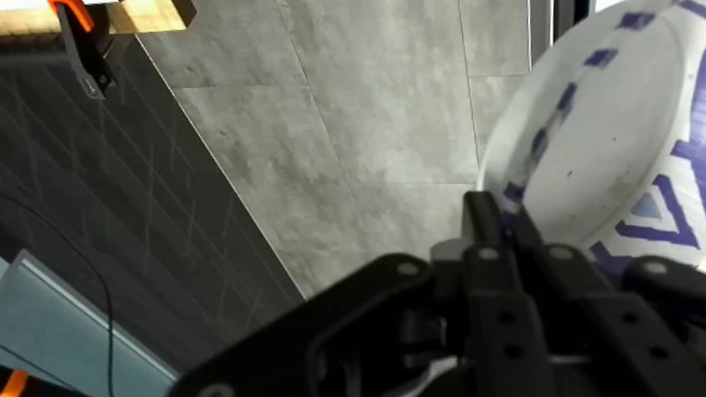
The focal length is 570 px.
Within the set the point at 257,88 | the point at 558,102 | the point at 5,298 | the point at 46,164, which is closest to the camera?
the point at 558,102

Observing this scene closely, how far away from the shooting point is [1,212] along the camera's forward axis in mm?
2915

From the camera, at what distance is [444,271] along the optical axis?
130mm

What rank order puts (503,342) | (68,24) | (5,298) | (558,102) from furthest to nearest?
(5,298) → (68,24) → (558,102) → (503,342)

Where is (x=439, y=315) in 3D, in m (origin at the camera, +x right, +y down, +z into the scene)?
(0.019, 0.025, 0.123)

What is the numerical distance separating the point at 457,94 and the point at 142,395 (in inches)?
135.74

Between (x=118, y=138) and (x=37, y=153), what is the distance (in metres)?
0.470

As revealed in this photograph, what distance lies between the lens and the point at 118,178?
2363mm

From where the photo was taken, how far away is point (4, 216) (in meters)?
2.939

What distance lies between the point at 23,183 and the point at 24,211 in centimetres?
29.8

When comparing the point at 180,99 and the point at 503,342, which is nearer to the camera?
the point at 503,342

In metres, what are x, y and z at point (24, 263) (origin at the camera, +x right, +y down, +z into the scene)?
(-1.861, 0.366, 3.393)

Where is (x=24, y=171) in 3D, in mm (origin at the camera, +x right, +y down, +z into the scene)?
(-1388, -117, 2512)

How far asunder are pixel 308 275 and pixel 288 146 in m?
0.926

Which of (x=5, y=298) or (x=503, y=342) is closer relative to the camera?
(x=503, y=342)

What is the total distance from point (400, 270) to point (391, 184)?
1.844 metres

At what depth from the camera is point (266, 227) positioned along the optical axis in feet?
7.899

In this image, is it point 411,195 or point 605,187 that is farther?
point 411,195

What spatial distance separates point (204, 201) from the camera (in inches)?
92.83

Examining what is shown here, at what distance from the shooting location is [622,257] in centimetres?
20.9

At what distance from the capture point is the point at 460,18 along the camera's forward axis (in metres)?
1.349

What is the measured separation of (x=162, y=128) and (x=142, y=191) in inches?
18.90

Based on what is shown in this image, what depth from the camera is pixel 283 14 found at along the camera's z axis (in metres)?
1.465
